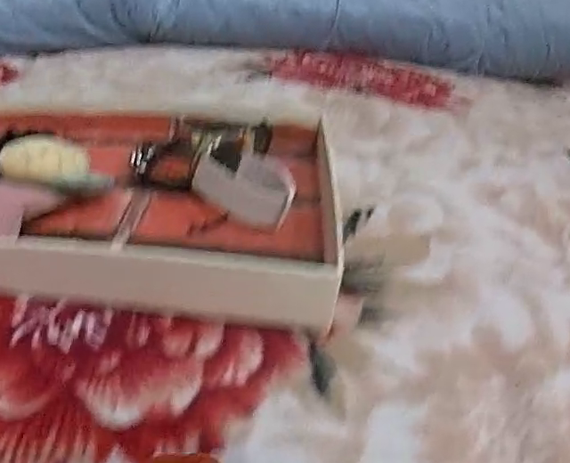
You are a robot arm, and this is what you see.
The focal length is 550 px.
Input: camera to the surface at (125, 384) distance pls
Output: 21.9 cm
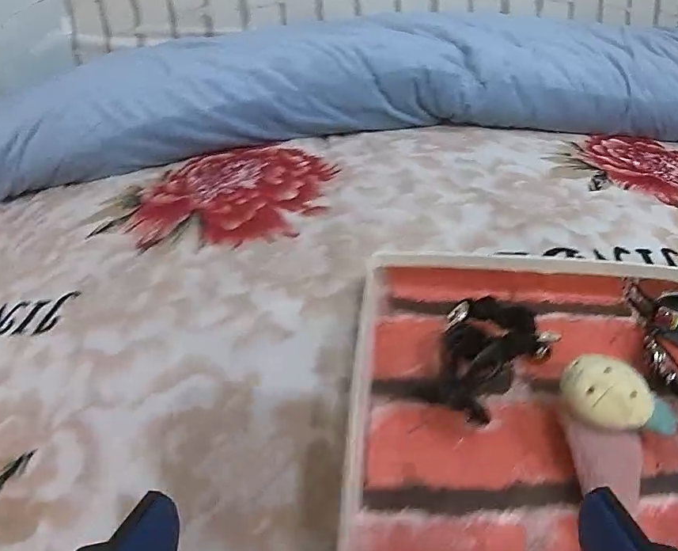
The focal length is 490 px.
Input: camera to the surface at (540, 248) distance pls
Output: 40.8 cm
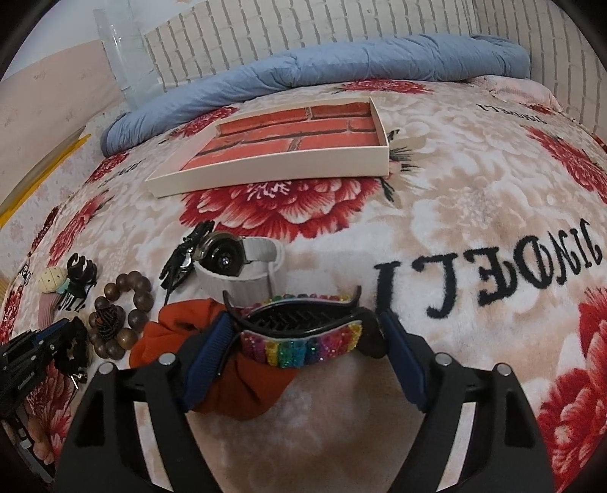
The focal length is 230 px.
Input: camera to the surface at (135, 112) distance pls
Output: 74.6 cm
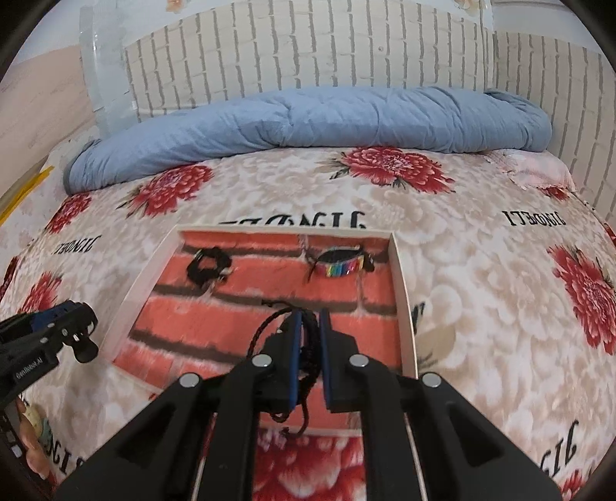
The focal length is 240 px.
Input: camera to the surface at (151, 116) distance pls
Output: 83.9 cm
